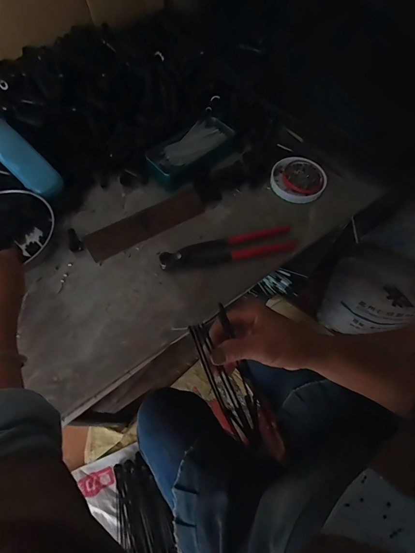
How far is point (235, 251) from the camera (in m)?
0.42
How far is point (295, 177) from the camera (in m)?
0.49
